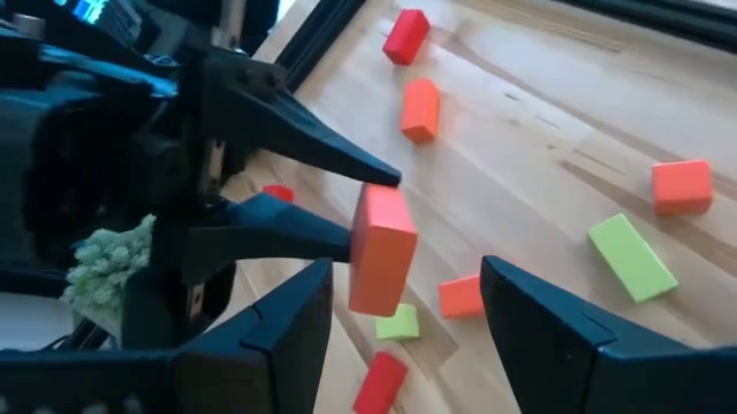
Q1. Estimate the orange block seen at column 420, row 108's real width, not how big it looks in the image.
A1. 4.0 cm

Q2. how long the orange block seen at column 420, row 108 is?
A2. 7.2 cm

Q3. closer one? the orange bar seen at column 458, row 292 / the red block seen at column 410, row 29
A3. the orange bar

